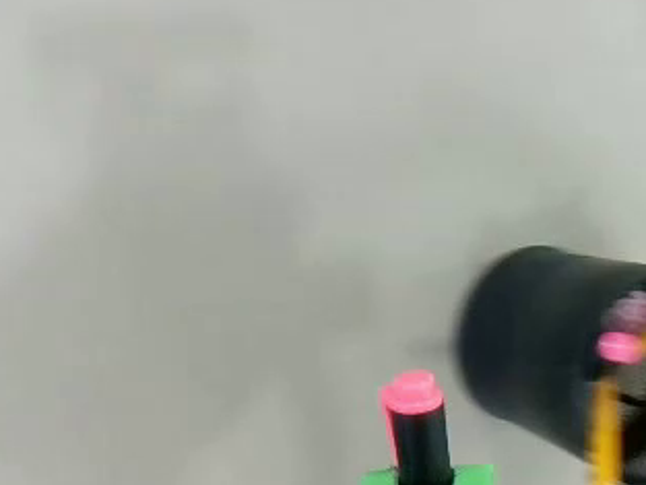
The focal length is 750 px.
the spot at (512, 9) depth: 12in
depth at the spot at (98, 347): 11in
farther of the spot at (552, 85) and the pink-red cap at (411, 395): the spot at (552, 85)
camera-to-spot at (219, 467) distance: 12in
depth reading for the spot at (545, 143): 13in
